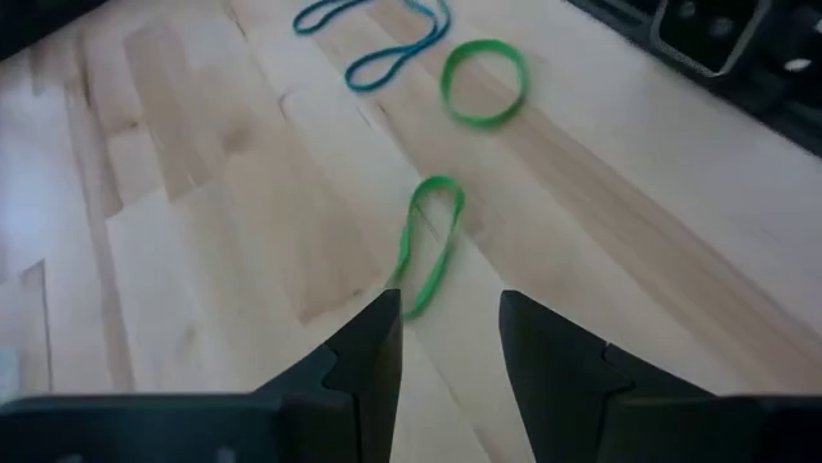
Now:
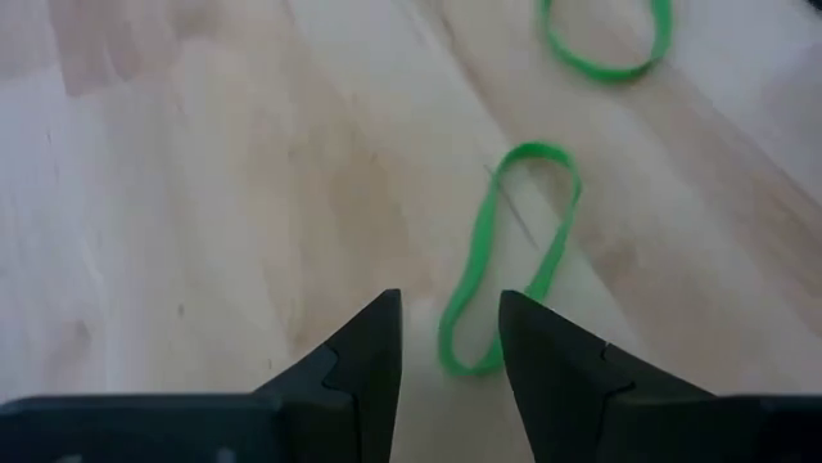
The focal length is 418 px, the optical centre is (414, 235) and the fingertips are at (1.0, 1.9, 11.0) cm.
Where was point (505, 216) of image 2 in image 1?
[420, 224]
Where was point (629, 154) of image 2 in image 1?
[500, 171]
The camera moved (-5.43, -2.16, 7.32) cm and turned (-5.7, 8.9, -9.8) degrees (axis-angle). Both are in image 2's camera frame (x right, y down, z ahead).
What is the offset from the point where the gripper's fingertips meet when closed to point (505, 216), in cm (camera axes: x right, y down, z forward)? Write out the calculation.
Same point in image 1: (420, 224)
Lens distortion: small
Without the rotation = (420, 224) rotated by (5.7, -8.9, 9.8) degrees = (360, 178)
Parallax in x = 360 - 505 = -145 px
Pixels from centre = 360 - 414 = -54 px
Depth = (focal length * move right - pixels from centre * move ahead) / parallax = (418 * (-5.43) - (-54) * 7.32) / (-145) = (-2269.74 - (-395.28)) / (-145) = -1874.46 / (-145) = 12.9 cm
Right of the camera = (x - centre x) * depth / focal length = (505 - 414) * 12.9 / 418 = 2.8 cm
Down from the camera = (y - centre y) * depth / focal length = (216 - 235) * 12.9 / 418 = -0.6 cm
Offset = (right, down, depth) - fingertips = (2.8, -0.6, 12.9) - (1.0, 1.9, 11.0) = (1.8, -2.5, 1.9) cm
Between the fingers? no
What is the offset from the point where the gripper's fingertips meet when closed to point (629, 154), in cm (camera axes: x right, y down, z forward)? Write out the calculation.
Same point in image 1: (500, 171)
Lens distortion: small
Without the rotation = (500, 171) rotated by (5.7, -8.9, 9.8) degrees = (448, 140)
Parallax in x = 448 - 629 = -181 px
Pixels from centre = 448 - 414 = 34 px
Depth = (focal length * move right - pixels from centre * move ahead) / parallax = (418 * (-5.43) - 34 * 7.32) / (-181) = (-2269.74 - 248.88) / (-181) = -2518.62 / (-181) = 13.9 cm
Right of the camera = (x - centre x) * depth / focal length = (629 - 414) * 13.9 / 418 = 7.1 cm
Down from the camera = (y - centre y) * depth / focal length = (154 - 235) * 13.9 / 418 = -2.7 cm
Offset = (right, down, depth) - fingertips = (7.1, -2.7, 13.9) - (1.0, 1.9, 11.0) = (6.1, -4.6, 2.9) cm
Between the fingers? no
